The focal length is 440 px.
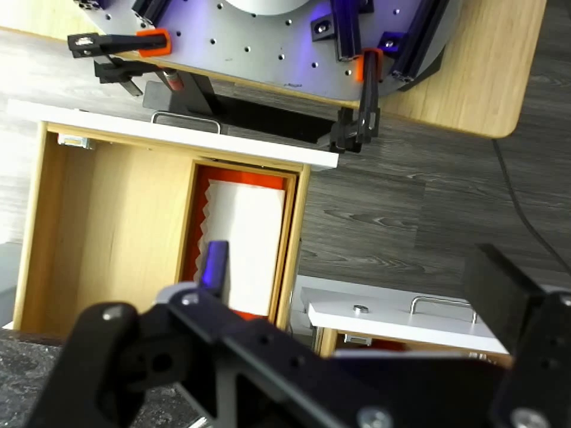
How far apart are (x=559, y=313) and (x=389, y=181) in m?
1.371

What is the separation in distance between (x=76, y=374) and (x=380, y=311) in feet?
2.099

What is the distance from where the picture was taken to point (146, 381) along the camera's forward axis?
11.1 centimetres

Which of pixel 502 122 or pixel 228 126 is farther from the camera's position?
pixel 228 126

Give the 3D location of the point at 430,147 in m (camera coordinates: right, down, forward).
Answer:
(0.474, -0.220, 1.455)

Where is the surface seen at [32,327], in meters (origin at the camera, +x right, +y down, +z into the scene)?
(-0.376, 0.169, 0.633)

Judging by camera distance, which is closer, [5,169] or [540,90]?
[5,169]

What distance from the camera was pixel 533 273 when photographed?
4.995 feet

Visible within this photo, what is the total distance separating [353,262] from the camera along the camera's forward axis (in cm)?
146.1

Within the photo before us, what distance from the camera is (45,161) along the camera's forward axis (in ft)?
1.946

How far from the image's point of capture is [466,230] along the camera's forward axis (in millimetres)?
1489

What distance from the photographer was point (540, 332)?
0.098 metres

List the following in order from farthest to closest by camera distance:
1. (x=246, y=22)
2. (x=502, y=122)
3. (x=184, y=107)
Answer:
(x=184, y=107)
(x=502, y=122)
(x=246, y=22)

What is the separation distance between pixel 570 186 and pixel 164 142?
1.469 metres

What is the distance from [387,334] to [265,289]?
19.1cm

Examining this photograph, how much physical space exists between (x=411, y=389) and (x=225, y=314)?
4.6 centimetres

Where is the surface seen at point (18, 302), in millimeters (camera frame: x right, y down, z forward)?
(-372, 123, 593)

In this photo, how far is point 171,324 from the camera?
0.110m

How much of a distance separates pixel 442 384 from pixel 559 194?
1697mm

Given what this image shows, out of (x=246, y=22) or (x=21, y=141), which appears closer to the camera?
(x=246, y=22)

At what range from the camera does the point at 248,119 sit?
1.299 meters

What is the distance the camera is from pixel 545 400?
75 millimetres

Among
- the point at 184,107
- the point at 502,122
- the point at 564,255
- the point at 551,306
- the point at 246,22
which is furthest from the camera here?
the point at 564,255
